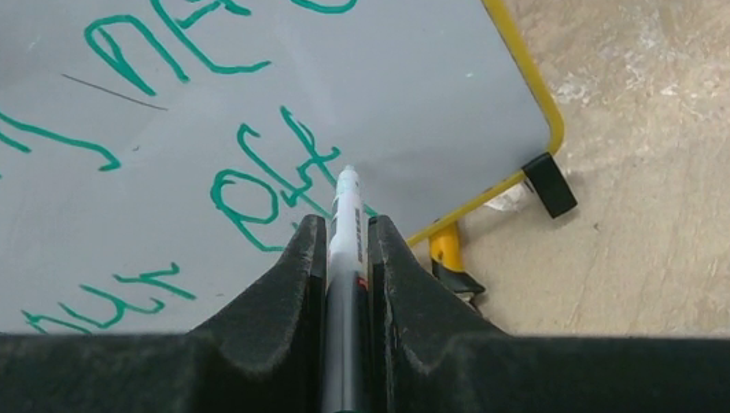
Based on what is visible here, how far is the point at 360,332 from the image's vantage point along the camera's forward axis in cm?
10.6

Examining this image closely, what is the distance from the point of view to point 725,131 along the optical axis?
0.820 ft

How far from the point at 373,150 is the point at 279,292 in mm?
135

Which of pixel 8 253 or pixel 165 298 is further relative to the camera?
pixel 165 298

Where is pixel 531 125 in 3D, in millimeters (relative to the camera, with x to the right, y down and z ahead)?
(70, -34, 249)

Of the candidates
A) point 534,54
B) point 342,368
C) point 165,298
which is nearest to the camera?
point 342,368

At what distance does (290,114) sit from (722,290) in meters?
0.181

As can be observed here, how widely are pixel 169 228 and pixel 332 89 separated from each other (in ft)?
0.281

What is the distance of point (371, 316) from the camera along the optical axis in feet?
0.367

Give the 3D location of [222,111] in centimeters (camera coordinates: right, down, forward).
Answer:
(-5.0, -3.3, 20.6)

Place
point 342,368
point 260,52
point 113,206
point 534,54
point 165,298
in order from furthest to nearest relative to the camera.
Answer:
1. point 534,54
2. point 165,298
3. point 113,206
4. point 260,52
5. point 342,368

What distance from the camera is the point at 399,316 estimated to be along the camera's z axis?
9.4 cm

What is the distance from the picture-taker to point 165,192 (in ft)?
0.730

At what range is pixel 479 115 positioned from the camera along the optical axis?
0.786 ft

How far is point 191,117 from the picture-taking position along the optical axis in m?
0.205

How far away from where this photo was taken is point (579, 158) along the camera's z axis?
0.893ft

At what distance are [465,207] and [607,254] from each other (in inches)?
2.48

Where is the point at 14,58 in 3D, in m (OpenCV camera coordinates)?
(-0.106, -0.045, 0.174)

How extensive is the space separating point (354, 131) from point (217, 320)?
139 millimetres

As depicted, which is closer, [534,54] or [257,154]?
[257,154]

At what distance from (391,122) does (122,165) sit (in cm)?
10.0

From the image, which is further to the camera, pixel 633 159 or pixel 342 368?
pixel 633 159

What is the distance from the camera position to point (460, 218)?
28.8cm
